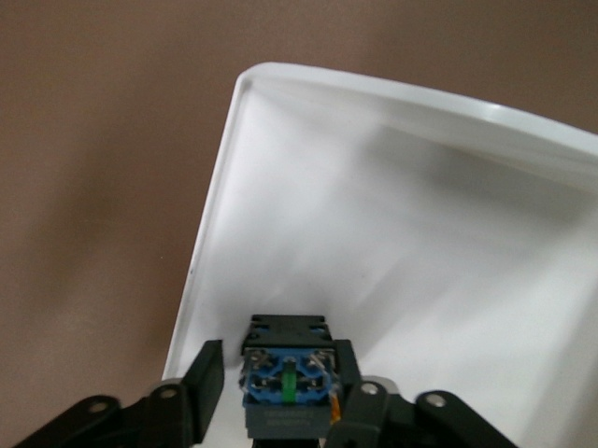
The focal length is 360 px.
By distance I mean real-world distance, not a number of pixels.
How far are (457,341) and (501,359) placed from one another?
0.074 feet

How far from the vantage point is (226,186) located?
6.08 inches

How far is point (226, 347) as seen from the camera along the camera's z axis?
0.17 m

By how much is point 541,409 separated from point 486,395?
0.03m

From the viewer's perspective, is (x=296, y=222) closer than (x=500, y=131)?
No

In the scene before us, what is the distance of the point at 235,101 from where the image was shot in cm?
14.4

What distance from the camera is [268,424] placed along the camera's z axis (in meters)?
0.14

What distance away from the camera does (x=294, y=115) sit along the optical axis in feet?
0.48

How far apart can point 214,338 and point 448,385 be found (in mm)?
114

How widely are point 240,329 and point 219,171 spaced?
7.4 cm

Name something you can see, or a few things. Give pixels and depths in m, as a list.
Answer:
- button (287, 375): 0.137 m

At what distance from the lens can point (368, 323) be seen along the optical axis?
17.1 cm

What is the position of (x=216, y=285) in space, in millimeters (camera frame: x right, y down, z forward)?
(-39, 27, 164)

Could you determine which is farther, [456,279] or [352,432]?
[456,279]

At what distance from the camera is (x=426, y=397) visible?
0.355 feet

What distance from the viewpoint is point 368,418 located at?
97 millimetres

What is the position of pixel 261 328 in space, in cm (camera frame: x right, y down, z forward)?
(-1.8, 4.5, 15.8)

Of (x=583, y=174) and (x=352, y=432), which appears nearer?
(x=352, y=432)
